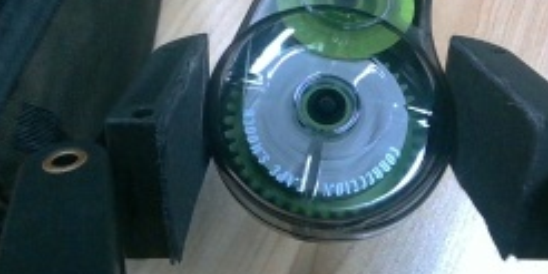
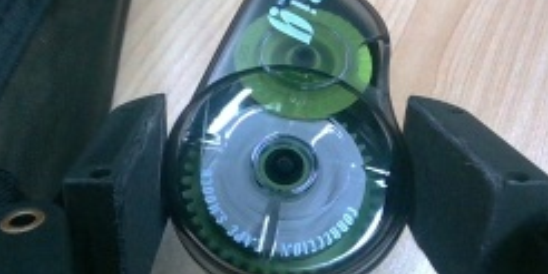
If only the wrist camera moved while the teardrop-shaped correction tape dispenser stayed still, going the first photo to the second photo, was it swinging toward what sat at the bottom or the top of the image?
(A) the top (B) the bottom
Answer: A
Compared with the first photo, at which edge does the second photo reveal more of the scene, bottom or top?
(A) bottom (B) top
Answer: B
